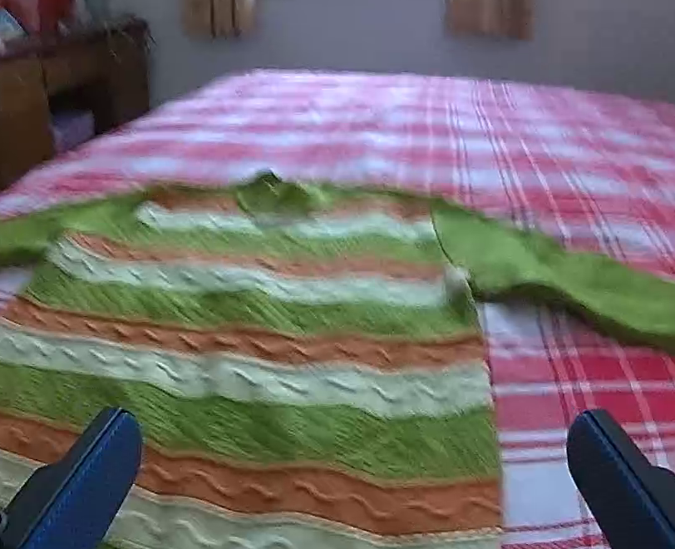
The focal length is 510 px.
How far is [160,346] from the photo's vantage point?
0.357m

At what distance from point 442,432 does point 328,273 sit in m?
0.198

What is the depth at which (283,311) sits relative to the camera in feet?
1.276

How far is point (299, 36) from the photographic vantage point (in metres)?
2.213

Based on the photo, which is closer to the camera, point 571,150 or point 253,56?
point 571,150

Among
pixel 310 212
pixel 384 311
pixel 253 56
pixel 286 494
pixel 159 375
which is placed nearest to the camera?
pixel 286 494

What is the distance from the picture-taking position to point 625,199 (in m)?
0.596

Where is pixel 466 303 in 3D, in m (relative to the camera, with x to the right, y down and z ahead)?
(0.099, 0.022, 0.383)

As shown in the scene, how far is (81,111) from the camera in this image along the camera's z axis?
205.1 centimetres

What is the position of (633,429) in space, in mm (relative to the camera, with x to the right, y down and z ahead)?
(186, 99, 273)

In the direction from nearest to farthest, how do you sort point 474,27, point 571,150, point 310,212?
point 310,212
point 571,150
point 474,27

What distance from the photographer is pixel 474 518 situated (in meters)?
0.231

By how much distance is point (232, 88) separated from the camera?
130.8 centimetres

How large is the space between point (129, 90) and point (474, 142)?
6.701 feet

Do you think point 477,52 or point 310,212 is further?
point 477,52

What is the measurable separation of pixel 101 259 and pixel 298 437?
1.000 feet

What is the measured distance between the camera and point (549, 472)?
255 mm

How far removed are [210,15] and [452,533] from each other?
242.8 cm

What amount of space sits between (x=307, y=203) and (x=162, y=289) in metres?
0.210

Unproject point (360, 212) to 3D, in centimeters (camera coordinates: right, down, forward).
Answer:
(2.5, -6.7, 55.5)

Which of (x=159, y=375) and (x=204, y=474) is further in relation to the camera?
(x=159, y=375)

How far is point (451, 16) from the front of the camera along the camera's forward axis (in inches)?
78.63

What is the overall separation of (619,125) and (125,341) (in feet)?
3.489
